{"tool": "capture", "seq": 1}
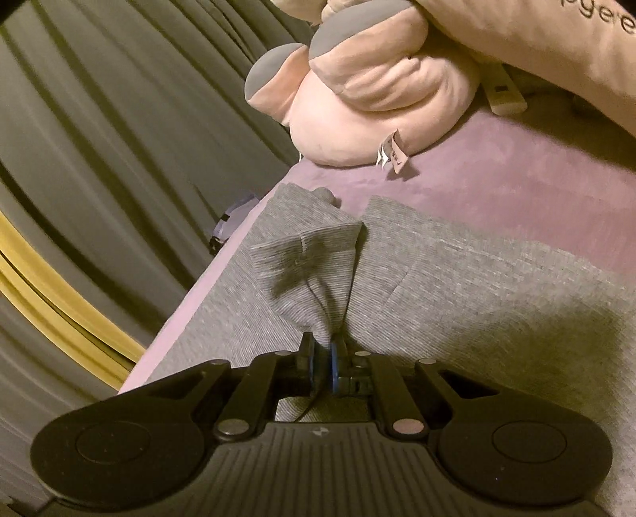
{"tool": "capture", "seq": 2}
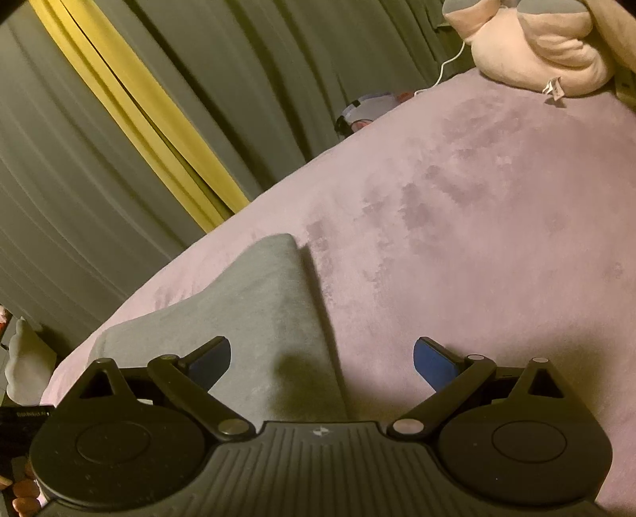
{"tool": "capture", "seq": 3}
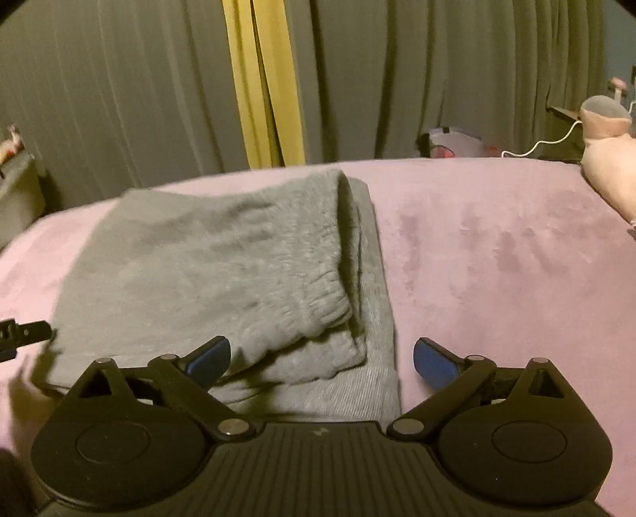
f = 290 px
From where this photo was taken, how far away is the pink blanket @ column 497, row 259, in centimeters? 23.9
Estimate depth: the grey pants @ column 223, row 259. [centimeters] 21.3
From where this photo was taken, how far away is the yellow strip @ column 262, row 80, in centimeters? 89.5
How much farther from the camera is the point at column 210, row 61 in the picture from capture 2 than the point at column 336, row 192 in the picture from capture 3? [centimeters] 58.6
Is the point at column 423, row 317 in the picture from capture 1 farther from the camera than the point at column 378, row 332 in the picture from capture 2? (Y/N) N
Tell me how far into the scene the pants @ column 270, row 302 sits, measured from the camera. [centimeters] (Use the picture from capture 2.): 20.4
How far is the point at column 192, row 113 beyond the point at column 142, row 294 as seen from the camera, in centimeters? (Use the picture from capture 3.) 73.2
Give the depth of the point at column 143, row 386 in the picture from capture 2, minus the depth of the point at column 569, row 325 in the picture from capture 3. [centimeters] -9.5
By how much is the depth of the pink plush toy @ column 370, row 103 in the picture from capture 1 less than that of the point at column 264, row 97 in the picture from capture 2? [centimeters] 72.9
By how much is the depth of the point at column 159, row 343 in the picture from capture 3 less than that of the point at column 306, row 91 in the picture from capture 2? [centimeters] 77.5
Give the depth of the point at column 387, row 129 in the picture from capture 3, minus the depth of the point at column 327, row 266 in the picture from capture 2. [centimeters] 75.9
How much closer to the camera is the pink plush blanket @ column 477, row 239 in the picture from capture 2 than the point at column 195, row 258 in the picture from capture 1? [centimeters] 81.0
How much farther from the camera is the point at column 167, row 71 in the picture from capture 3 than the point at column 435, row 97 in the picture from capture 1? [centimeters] 63.7
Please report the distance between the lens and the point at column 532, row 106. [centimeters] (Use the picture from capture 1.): 17.8
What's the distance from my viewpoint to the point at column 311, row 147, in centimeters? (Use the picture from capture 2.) 109.6
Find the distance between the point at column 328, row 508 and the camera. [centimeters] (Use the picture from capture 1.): 3.5
